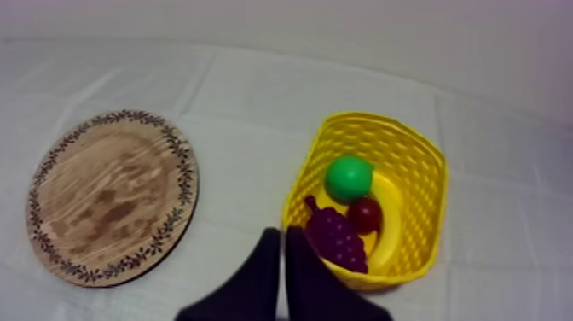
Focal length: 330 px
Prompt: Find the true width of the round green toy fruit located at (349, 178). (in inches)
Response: Looks like 2.5 in.

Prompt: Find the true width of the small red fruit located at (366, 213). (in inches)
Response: Looks like 1.7 in.

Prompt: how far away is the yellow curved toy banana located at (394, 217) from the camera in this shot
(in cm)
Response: I'd say 45.0 cm.

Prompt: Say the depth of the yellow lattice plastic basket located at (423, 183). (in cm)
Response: The depth is 43.8 cm.

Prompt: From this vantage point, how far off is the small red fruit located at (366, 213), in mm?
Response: I'd say 417 mm.

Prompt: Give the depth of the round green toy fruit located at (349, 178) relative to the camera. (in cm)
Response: Close to 42.5 cm.

